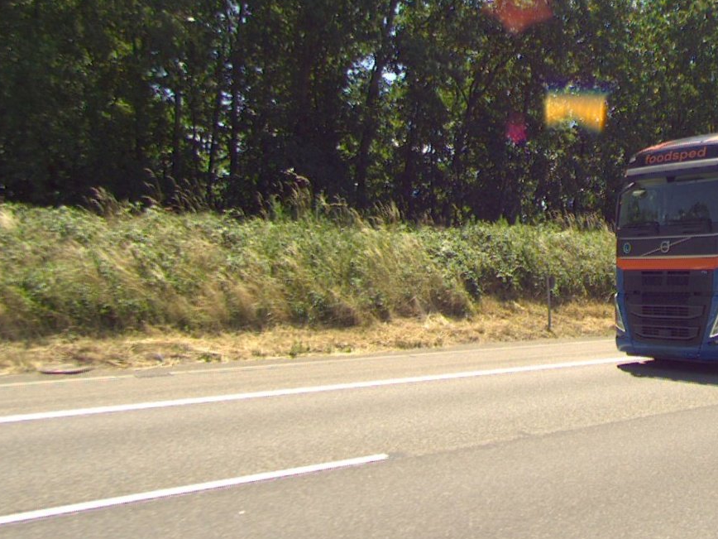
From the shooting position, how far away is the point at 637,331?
12.9m

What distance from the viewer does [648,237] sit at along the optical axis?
41.5ft

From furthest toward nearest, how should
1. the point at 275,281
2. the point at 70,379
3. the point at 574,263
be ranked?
the point at 574,263 → the point at 275,281 → the point at 70,379

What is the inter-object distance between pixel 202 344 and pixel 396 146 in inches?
961

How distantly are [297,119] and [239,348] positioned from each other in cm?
1714

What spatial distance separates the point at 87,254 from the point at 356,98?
24276mm

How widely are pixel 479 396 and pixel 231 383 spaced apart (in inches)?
134

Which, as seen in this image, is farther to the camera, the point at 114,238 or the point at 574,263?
the point at 574,263

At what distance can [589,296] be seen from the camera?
68.0ft

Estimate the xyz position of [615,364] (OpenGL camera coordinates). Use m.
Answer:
(4.01, -1.44, -12.40)

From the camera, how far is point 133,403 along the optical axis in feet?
31.7

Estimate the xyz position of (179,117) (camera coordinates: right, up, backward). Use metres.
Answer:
(-7.12, 5.99, -35.60)

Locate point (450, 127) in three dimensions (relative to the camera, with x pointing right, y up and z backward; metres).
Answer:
(3.65, 5.41, -32.35)

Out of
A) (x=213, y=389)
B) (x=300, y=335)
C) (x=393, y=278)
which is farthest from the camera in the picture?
(x=393, y=278)

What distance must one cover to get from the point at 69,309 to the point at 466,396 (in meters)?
7.49

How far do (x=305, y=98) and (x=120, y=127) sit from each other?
7.13m

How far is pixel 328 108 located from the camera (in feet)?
99.5

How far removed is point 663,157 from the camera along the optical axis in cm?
1236

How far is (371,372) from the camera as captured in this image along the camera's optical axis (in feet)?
39.7

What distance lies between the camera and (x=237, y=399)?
9.82 metres

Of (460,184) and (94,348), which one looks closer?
(94,348)

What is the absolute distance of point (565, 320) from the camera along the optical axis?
61.8 ft

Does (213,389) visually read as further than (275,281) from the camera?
No
